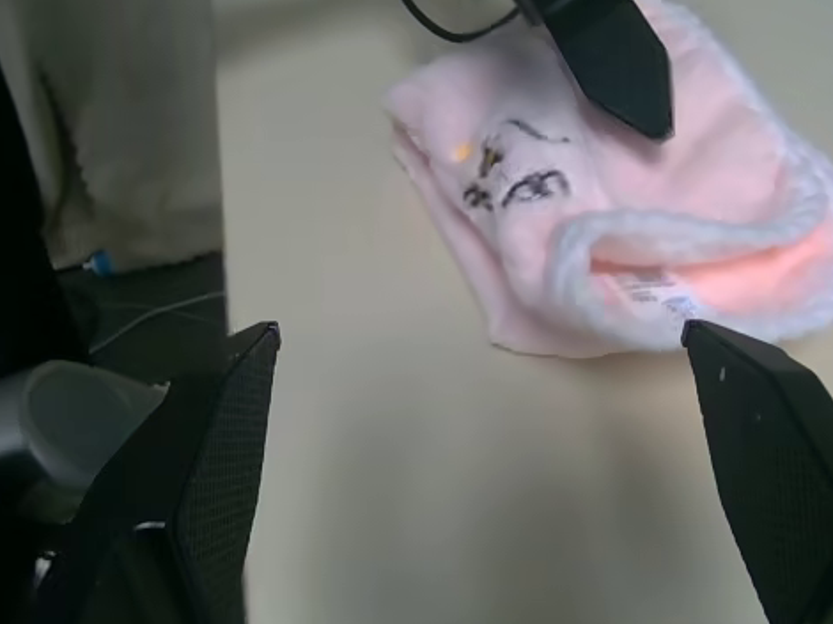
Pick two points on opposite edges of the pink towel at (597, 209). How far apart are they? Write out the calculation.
Real size ≈ 12.2 cm
Edges: (469, 276), (776, 118)
Apparent size = sqrt((776 - 469)^2 + (276 - 118)^2) = 345 px
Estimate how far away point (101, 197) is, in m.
1.433
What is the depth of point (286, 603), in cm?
19.7
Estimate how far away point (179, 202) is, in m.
1.451
